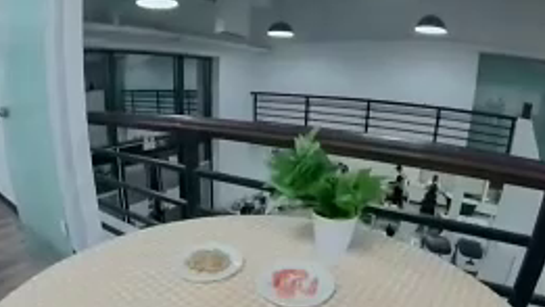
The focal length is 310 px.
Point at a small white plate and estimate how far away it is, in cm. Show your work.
Location: (297, 285)
Edge pixels: (257, 285), (335, 285)
Size in pixels = 335 - 257 = 78 px
Physical size ≈ 15.2 cm
Distance = focal length × physical size / size in pixels = 310 × 15.2 / 78 = 60.4 cm
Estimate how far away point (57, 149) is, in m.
1.429
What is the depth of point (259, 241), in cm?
76.7
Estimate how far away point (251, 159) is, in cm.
710.8
